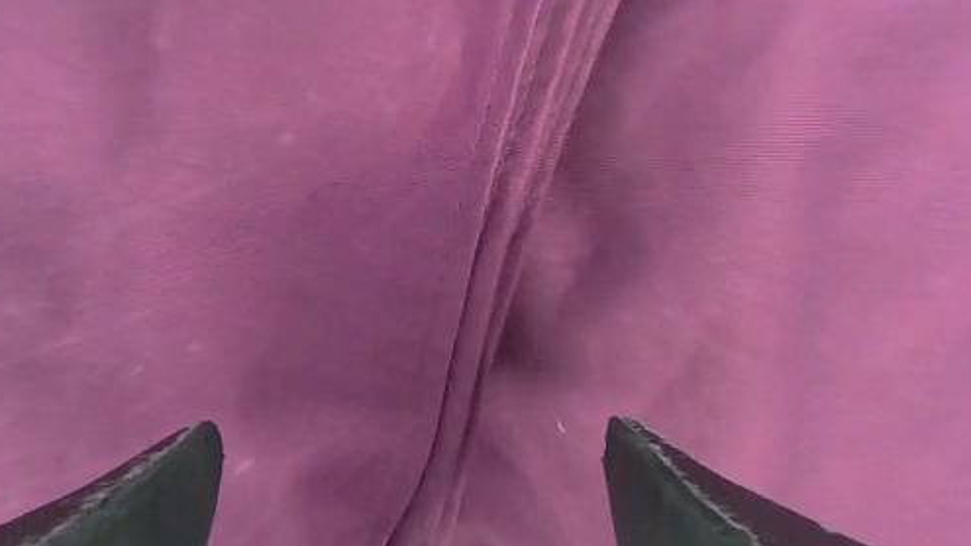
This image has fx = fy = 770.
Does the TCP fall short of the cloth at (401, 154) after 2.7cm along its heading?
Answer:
yes
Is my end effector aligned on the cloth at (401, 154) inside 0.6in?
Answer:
no
